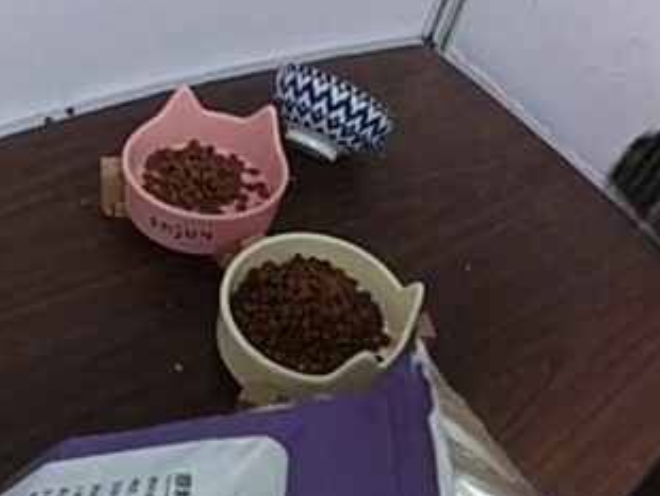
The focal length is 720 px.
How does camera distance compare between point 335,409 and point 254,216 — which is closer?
point 335,409

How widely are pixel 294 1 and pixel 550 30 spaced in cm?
30.4

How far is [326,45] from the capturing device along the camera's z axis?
83.7 cm

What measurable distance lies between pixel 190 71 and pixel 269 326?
0.376 m

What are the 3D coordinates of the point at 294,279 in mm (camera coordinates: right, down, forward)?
(-24, 22, 484)

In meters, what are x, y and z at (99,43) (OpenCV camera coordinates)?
(-0.216, -0.195, 0.636)

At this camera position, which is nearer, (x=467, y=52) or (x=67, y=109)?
(x=67, y=109)

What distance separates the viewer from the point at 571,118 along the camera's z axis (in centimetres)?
82.7

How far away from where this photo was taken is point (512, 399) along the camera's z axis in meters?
0.512

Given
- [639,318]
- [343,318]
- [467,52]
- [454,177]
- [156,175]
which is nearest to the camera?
[343,318]

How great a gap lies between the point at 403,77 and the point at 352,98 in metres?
0.248

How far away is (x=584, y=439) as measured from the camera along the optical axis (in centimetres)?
50.1

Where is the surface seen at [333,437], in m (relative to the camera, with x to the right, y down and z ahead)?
(0.001, 0.044, 0.161)

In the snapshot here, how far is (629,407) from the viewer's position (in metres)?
0.534

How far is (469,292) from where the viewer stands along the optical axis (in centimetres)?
58.2

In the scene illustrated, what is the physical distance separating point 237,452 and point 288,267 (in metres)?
0.330

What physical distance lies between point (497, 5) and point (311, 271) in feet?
1.761

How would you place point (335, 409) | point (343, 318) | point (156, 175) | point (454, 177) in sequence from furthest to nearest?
point (454, 177)
point (156, 175)
point (343, 318)
point (335, 409)

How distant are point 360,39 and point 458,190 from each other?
291 mm

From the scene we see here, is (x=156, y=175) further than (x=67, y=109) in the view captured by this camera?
No

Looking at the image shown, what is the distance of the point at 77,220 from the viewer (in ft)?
1.765

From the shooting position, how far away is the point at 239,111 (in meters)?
0.695

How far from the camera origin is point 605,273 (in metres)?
0.650
